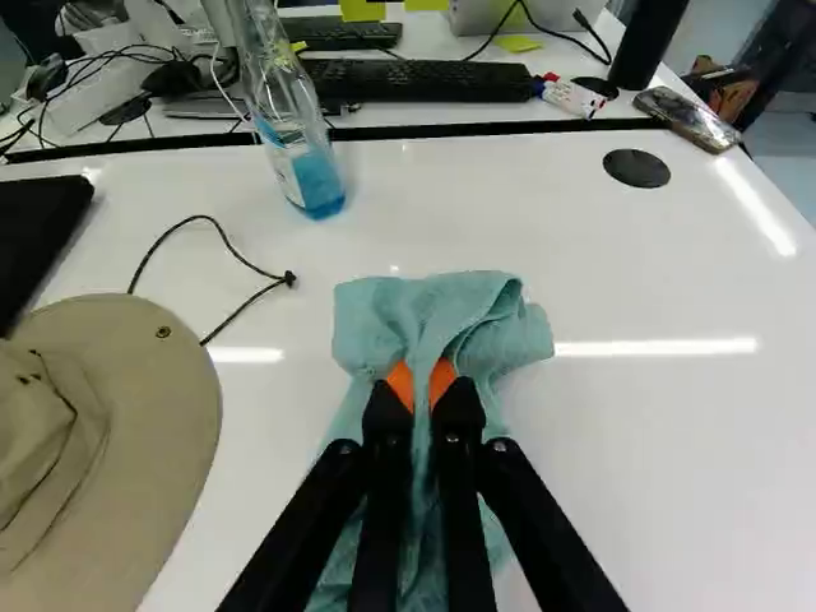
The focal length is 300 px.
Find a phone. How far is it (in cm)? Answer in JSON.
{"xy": [689, 116], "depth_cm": 47.0}
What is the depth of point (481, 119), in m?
0.494
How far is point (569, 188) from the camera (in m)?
0.410
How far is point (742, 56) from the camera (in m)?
1.596
